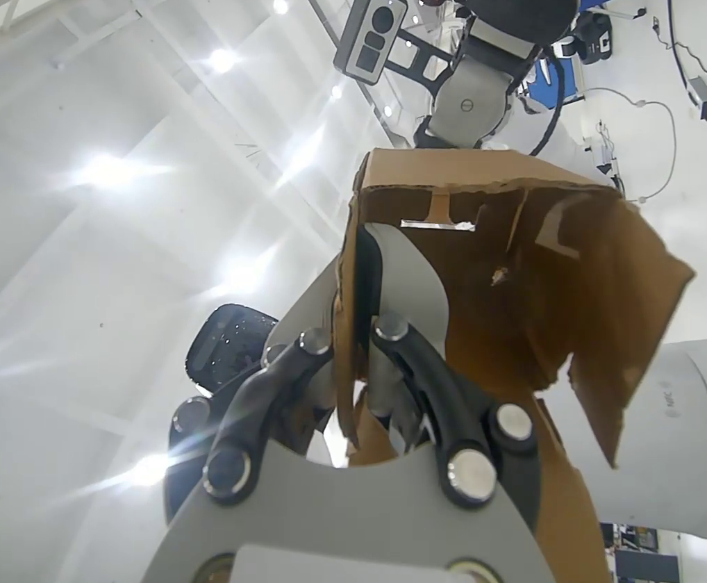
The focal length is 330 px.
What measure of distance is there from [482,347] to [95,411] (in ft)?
13.283

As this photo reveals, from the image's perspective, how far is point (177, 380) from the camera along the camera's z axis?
3.557 meters

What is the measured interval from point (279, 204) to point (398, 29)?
4.128 m

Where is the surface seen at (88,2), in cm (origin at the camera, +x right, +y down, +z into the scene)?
(-261.6, -280.1, 266.9)

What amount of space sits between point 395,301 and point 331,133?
16.960 feet

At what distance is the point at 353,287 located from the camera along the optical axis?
105mm

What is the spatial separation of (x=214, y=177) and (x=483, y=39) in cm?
395.3

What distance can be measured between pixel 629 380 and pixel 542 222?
0.069 metres

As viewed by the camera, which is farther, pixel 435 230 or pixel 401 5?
pixel 401 5

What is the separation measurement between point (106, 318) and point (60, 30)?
277.7 centimetres

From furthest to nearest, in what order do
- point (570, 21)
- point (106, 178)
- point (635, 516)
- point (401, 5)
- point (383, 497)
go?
point (106, 178)
point (635, 516)
point (401, 5)
point (570, 21)
point (383, 497)

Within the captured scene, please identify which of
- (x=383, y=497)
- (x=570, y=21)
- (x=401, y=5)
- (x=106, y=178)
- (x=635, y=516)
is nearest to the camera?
(x=383, y=497)

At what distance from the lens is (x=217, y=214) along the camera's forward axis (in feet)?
12.009

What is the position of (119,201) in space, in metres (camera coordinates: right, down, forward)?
(-2.266, -0.863, 3.067)

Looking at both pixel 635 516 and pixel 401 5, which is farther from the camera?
pixel 635 516

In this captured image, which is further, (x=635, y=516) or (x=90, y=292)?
(x=90, y=292)

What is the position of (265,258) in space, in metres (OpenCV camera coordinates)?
(-1.012, -0.414, 4.082)

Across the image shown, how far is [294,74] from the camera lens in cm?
420.4

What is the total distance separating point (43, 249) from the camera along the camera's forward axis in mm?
2761

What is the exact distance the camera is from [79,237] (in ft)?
9.565

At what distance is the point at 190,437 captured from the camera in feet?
0.249

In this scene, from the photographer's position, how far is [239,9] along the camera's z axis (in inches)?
143.61

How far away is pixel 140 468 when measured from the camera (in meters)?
3.441
